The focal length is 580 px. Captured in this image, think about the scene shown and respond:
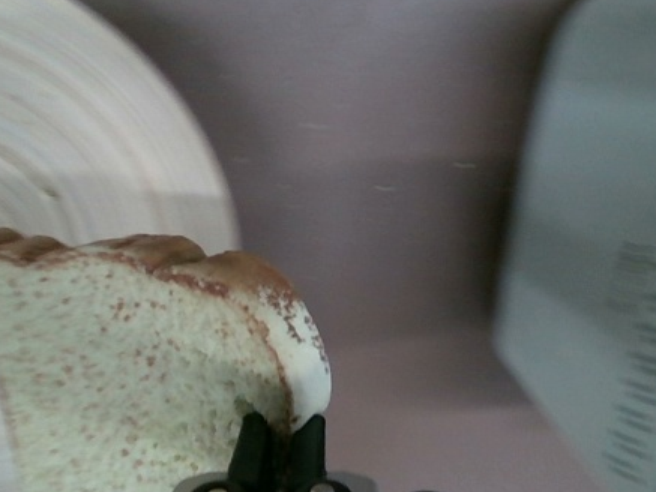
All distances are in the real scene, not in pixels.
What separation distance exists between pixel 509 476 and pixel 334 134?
291 millimetres

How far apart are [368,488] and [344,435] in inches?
10.63

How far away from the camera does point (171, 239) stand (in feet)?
0.547

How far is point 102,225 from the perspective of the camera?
286 mm

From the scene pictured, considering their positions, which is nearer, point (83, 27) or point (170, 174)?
point (83, 27)

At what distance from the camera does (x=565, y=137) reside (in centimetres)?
29.7

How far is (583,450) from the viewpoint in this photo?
27.8cm

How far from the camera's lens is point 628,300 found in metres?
0.243

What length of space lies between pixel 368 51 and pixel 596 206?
0.134 meters

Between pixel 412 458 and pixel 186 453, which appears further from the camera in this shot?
pixel 412 458

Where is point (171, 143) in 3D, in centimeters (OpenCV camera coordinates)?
(-7.2, -4.8, 26.7)

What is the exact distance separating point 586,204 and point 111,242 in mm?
216

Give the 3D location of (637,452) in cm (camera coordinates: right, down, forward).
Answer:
(12.8, 8.5, 24.1)

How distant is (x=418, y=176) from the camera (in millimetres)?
327

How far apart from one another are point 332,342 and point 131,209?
5.80 inches

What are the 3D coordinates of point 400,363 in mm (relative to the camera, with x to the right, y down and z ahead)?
(46, 75, 375)

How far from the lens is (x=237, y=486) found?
121 mm

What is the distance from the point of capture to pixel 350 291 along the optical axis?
34.9 centimetres

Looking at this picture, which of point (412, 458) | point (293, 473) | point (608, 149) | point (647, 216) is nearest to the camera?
point (293, 473)

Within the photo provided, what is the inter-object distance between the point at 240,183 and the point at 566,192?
169mm

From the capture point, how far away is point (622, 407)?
0.813ft

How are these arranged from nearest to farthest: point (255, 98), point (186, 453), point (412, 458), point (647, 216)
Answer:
point (186, 453) → point (647, 216) → point (255, 98) → point (412, 458)

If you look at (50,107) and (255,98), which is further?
(255,98)
